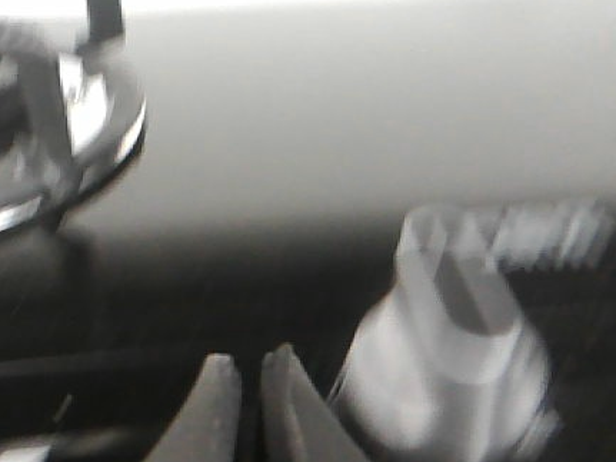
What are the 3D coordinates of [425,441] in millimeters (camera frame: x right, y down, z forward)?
(24, 43, 150)

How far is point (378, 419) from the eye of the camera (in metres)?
0.152

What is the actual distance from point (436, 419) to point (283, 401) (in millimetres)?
67

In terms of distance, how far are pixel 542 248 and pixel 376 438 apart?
0.099 metres

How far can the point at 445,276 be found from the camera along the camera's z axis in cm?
15.1

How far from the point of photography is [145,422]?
0.169 m

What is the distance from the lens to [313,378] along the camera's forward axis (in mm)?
181

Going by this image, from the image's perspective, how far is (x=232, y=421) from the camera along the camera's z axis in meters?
0.090

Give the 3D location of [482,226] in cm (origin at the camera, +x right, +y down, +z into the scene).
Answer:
(6.0, -0.2, 24.7)

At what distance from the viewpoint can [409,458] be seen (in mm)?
162

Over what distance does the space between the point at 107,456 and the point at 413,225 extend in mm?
135

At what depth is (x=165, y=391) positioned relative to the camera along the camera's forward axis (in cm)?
17.8

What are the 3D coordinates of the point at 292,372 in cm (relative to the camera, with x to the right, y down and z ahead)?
(-0.2, 1.9, 9.7)

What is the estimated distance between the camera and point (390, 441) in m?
0.165

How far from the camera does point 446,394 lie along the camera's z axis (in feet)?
0.468
